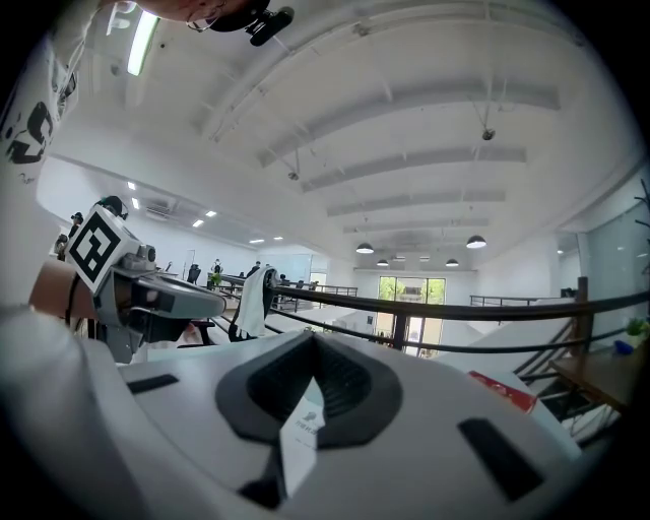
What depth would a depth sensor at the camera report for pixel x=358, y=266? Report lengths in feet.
About 20.2 feet.
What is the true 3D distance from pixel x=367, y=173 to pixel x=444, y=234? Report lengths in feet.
About 12.5 feet.
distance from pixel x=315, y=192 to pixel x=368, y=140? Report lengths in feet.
About 7.1 feet.
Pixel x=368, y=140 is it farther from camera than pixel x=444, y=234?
No.
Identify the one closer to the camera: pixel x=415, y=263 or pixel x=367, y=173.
Pixel x=367, y=173.
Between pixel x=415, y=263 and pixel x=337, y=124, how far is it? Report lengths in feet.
About 17.3 feet.
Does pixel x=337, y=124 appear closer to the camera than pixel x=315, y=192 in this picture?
Yes.
